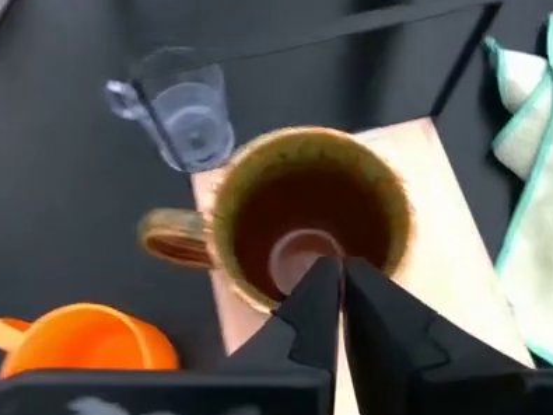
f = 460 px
[INFO] real distance the surface at (x=98, y=185) to the surface at (x=445, y=114): 31 cm
[INFO] the surface at (x=25, y=324) camera depth: 30 cm
[INFO] the surface at (x=431, y=237) distance from the surface at (x=256, y=84): 21 cm
[INFO] estimated 3D distance, the surface at (x=371, y=173) to the surface at (x=25, y=324): 24 cm
[INFO] which farther the surface at (x=371, y=173) vs the surface at (x=98, y=185): the surface at (x=98, y=185)
